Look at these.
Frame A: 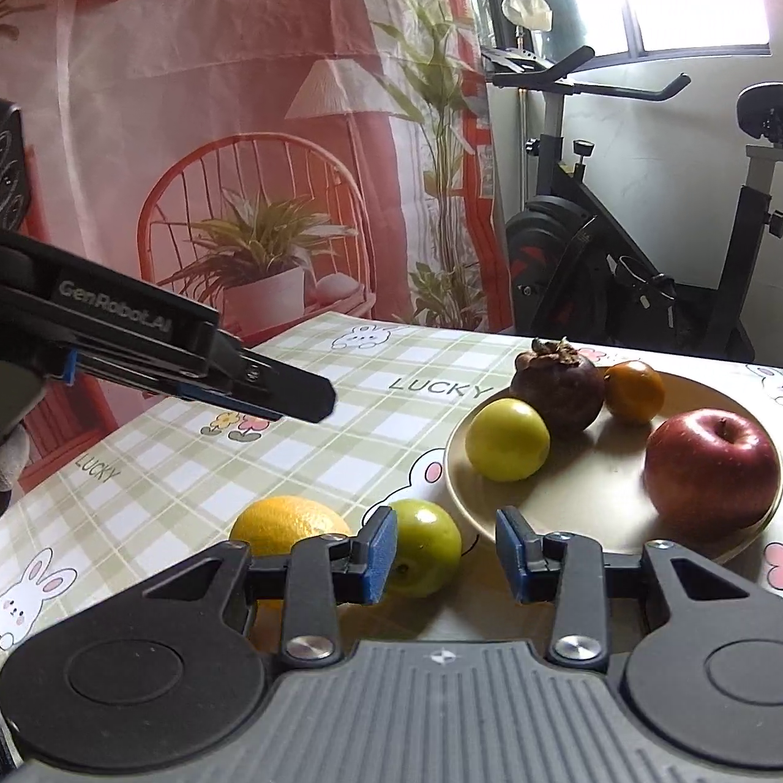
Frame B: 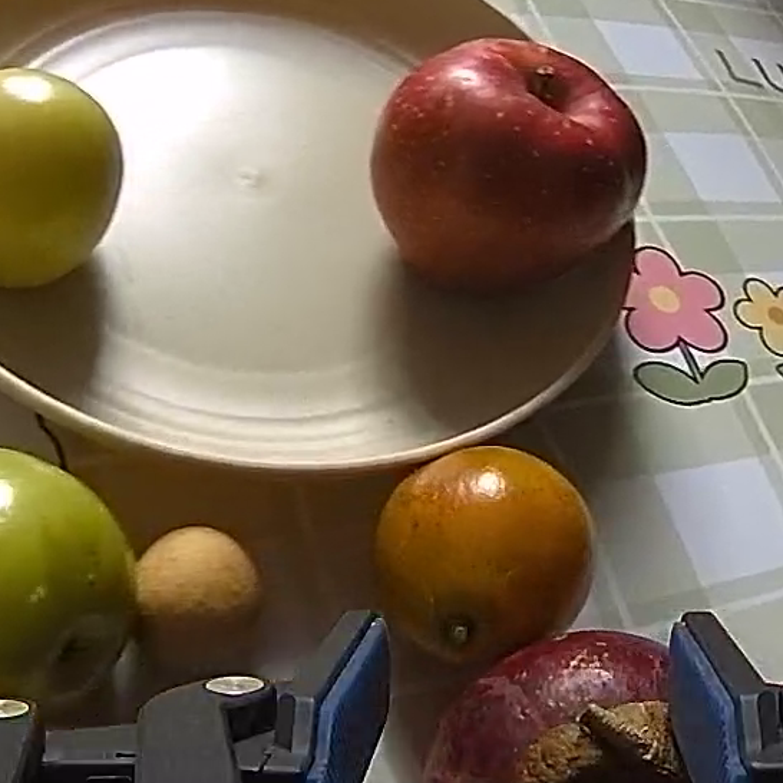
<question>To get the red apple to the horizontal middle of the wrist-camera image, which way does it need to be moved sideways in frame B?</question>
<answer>Left</answer>
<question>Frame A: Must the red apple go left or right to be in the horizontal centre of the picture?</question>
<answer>Left</answer>
